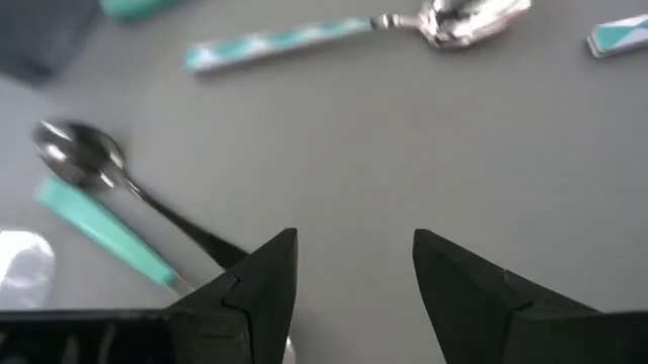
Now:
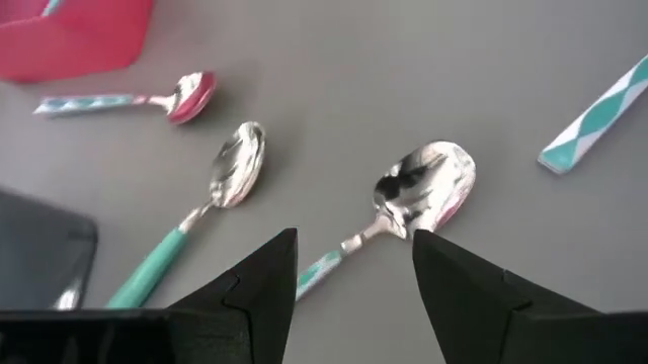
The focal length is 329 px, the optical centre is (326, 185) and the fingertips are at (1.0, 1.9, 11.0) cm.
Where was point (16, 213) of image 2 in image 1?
out of view
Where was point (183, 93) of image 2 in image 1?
out of view
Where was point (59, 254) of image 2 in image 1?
out of view
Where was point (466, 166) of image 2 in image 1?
[519, 3]
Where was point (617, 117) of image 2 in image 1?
out of view
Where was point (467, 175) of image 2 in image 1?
[516, 10]
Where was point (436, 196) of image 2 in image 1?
[479, 18]
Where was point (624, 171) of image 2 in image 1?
out of view
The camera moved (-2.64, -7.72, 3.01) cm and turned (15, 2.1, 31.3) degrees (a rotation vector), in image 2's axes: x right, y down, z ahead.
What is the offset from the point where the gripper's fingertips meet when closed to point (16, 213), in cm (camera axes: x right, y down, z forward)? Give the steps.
In image 1: out of view, so can't triangulate
Estimated depth ≈ 19.3 cm
Right of the camera ≈ -18.4 cm
Down from the camera ≈ 1.7 cm
From the fingertips = (right, down, depth) - fingertips = (-18.4, 1.7, 19.3) - (1.0, 1.9, 11.0) = (-19.4, -0.2, 8.3) cm
Would the fingertips close on that exact spot? no
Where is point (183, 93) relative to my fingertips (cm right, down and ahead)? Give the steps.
In image 1: out of view, so can't triangulate
Estimated depth ≈ 23.9 cm
Right of the camera = (x - centre x) · depth / focal length = (183 - 326) · 23.9 / 329 = -10.4 cm
Down from the camera = (y - centre y) · depth / focal length = (93 - 185) · 23.9 / 329 = -6.7 cm
From the fingertips = (right, down, depth) - fingertips = (-10.4, -6.7, 23.9) - (1.0, 1.9, 11.0) = (-11.4, -8.6, 12.9) cm
Would the fingertips close on that exact spot? no
